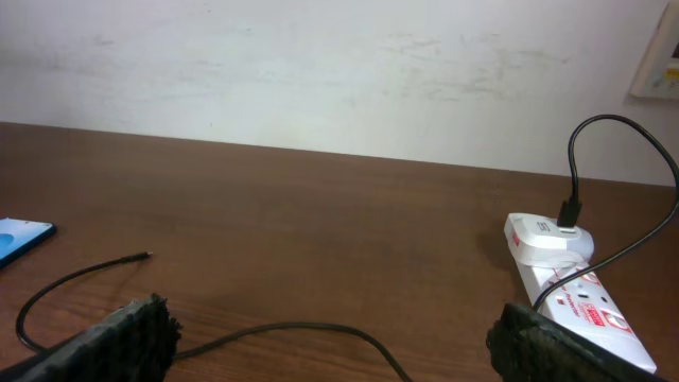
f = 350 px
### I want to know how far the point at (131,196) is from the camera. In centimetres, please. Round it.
Close to 48 cm.

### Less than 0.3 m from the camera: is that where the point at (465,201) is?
No.

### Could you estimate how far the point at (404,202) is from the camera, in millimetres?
492 mm.

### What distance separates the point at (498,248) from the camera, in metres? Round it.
Its depth is about 0.40 m.

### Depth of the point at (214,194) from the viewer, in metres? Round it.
It's roughly 0.49 m from the lens.

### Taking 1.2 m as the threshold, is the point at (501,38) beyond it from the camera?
No.

